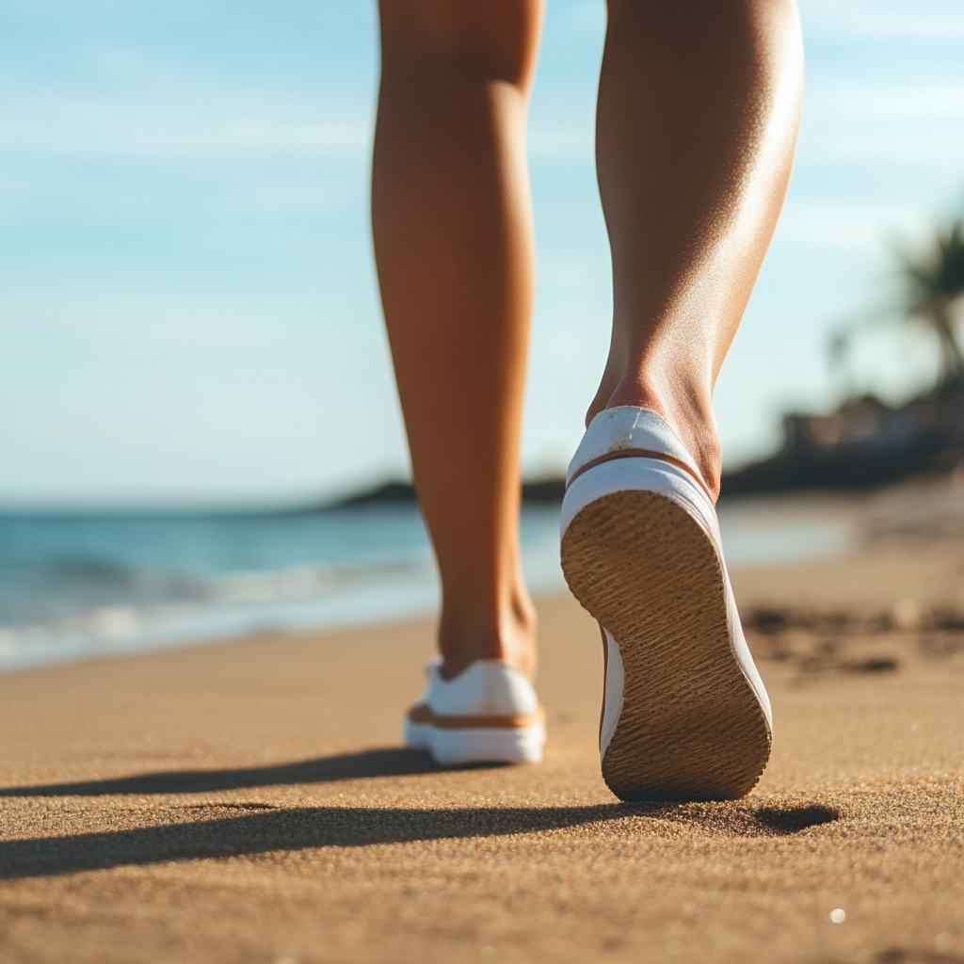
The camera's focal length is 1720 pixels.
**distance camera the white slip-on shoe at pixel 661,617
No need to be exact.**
985 millimeters

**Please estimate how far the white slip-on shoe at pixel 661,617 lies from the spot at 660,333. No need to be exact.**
172 millimeters

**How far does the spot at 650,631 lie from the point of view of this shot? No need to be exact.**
992 millimeters

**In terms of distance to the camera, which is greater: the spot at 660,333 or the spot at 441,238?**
the spot at 441,238

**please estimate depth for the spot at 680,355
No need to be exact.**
1026 millimeters

